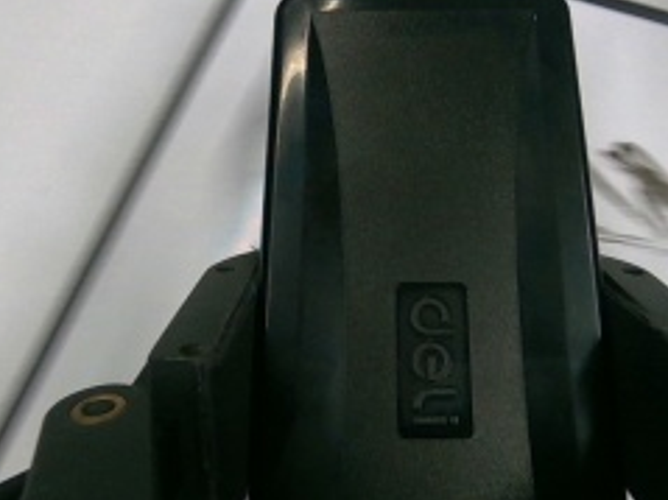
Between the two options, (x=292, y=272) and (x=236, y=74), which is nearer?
(x=292, y=272)

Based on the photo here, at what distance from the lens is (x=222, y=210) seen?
0.128 m

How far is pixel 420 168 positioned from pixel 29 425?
0.091 m

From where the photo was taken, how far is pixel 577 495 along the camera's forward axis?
0.070 m

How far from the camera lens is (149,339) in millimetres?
122

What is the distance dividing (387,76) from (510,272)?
0.033 m

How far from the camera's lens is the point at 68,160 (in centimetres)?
14.0

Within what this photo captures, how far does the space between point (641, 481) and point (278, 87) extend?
7.0 cm

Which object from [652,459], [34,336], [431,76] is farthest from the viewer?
[34,336]

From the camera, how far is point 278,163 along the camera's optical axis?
0.279 ft

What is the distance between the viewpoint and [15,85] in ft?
0.484

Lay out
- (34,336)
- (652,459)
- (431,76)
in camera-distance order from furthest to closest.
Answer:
(34,336), (431,76), (652,459)

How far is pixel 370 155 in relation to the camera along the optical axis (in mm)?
84

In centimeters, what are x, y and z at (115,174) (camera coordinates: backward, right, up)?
(-13.7, -4.8, 1.7)

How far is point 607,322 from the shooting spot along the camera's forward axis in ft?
0.250

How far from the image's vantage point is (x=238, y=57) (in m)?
0.138

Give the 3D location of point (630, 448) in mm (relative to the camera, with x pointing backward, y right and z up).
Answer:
(-70, 36, -24)

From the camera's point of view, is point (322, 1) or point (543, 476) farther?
point (322, 1)

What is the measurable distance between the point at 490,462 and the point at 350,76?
0.182ft

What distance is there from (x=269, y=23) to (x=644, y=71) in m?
0.083

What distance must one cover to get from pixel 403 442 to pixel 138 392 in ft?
0.102

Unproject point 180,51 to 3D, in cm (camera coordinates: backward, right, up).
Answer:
(-14.5, -3.6, 4.6)

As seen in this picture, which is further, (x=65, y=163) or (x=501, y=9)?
(x=65, y=163)
